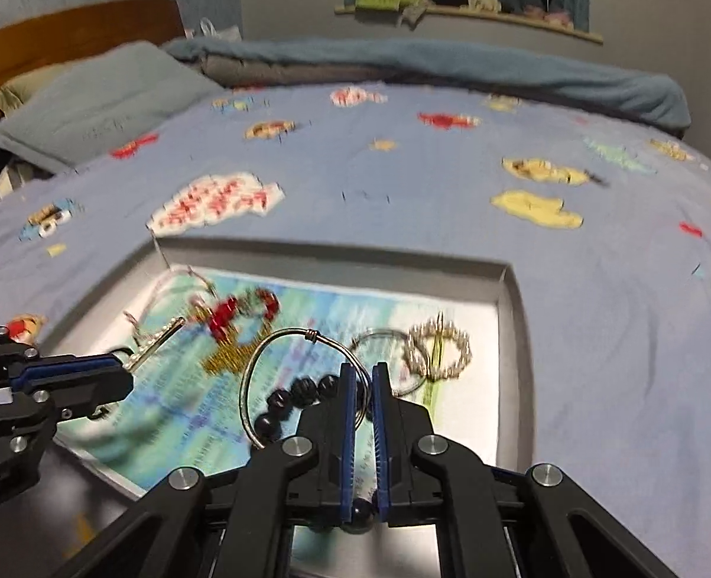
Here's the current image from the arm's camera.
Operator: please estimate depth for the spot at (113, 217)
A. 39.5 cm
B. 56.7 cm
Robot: A. 39.5 cm
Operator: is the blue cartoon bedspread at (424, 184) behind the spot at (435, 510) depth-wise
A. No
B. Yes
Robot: B. Yes
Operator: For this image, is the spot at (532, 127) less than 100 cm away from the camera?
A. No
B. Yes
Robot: B. Yes
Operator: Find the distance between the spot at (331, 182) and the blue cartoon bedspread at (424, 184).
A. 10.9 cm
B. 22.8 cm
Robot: A. 10.9 cm
